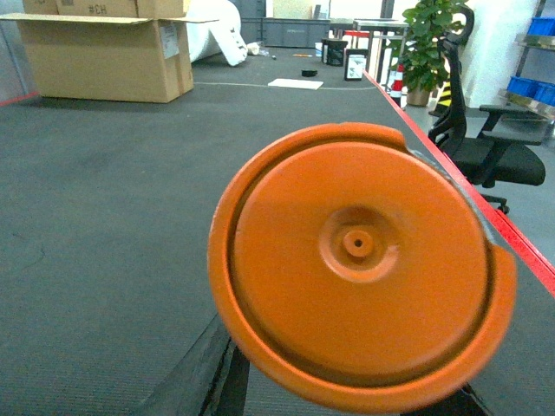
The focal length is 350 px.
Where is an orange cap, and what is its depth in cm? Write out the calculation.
Position in the image: (362, 288)
Endpoints: (257, 155), (449, 393)
Size in pixels = √((449 − 257)² + (393 − 155)²) = 306 px
Actual size ≈ 5.6 cm
Depth = focal length × actual size / size in pixels = 350 × 5.6 / 306 = 6.4 cm
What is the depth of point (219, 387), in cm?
6.5
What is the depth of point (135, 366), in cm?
32.8
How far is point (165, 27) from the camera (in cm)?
109.5
